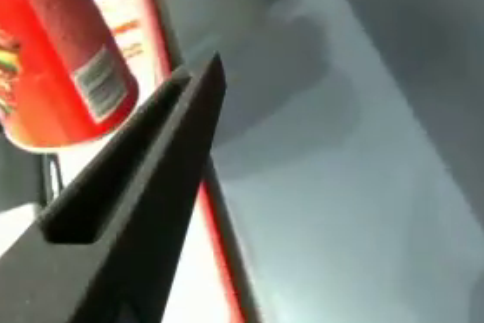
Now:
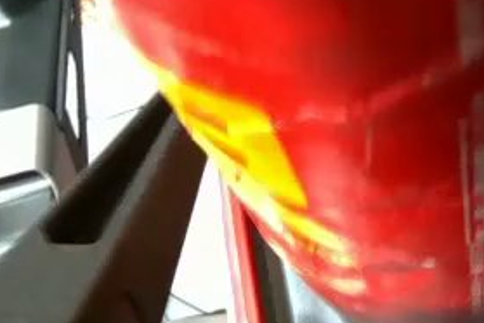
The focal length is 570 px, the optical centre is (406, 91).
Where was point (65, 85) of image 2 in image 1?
[50, 182]
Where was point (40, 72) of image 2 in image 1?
[29, 175]
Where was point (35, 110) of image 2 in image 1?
[31, 208]
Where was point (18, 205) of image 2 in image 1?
hidden
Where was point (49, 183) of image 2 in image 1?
hidden
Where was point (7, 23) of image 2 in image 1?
out of view
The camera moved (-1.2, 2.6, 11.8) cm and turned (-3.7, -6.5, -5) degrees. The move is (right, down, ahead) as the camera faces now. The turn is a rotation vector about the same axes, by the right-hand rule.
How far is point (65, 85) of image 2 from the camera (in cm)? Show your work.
In image 1: (50, 182)
Lens distortion: small
With the camera's turn undone = (50, 182) rotated by (3.7, 6.5, 5) degrees = (132, 114)
Shift in x = 132 − 65 = 67 px
Pixels from centre = 132 − 406 = -274 px
Depth = (focal length × move right − pixels from centre × move ahead) ÷ shift = (570 × (-1.2) − (-274) × 11.8) ÷ 67 = (-684 − (-3233.2)) ÷ 67 = 2549.2 ÷ 67 = 38.0 cm
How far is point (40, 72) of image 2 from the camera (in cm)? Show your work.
In image 1: (29, 175)
Lens distortion: small
With the camera's turn undone = (29, 175) rotated by (3.7, 6.5, 5) degrees = (114, 105)
Shift in x = 114 − 40 = 74 px
Pixels from centre = 114 − 406 = -292 px
Depth = (focal length × move right − pixels from centre × move ahead) ÷ shift = (570 × (-1.2) − (-292) × 11.8) ÷ 74 = (-684 − (-3445.6)) ÷ 74 = 2761.6 ÷ 74 = 37.3 cm
